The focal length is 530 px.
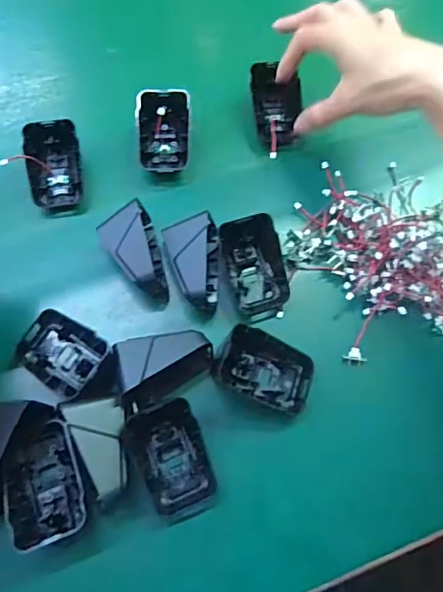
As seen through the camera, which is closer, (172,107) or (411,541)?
(411,541)

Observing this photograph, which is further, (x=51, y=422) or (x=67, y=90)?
(x=67, y=90)

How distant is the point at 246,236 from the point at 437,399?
180mm

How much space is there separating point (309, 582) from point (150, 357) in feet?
0.57

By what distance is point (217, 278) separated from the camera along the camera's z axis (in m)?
0.41

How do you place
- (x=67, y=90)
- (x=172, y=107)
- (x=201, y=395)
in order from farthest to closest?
1. (x=67, y=90)
2. (x=172, y=107)
3. (x=201, y=395)

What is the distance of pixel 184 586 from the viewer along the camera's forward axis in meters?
0.36

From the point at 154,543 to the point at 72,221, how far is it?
9.71 inches

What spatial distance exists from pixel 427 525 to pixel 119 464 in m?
0.21

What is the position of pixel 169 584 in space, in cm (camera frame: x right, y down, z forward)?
(-3.4, 17.9, 36.3)

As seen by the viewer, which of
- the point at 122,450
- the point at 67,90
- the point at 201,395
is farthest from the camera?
the point at 67,90

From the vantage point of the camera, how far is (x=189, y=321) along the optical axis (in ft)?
1.33

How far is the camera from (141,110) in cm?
42.9

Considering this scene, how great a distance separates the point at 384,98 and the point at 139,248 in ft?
0.64

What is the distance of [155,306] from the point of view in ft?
1.34

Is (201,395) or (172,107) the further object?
(172,107)

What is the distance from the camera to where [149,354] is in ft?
1.17

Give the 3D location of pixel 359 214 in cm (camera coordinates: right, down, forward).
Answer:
(10.6, -6.6, 41.0)

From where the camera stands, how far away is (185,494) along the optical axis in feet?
1.20

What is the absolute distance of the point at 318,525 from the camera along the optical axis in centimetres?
37.5

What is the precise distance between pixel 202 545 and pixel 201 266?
181 mm

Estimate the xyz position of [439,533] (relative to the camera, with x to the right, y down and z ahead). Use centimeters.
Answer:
(13.9, 14.9, 37.0)

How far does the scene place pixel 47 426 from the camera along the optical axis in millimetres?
360
